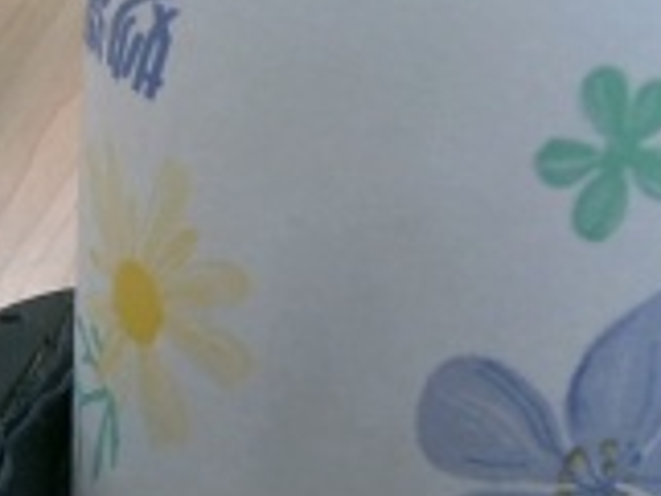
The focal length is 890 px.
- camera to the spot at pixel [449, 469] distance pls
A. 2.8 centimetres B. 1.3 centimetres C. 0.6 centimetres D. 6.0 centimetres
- D
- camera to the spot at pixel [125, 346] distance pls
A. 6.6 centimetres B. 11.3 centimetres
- A
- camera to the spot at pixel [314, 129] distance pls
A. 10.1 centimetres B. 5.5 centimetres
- B
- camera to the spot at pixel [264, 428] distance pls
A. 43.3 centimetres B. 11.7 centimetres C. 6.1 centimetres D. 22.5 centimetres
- C
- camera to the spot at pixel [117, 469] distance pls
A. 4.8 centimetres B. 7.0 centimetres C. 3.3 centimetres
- B
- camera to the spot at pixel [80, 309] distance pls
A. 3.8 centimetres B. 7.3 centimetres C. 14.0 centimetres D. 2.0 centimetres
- B
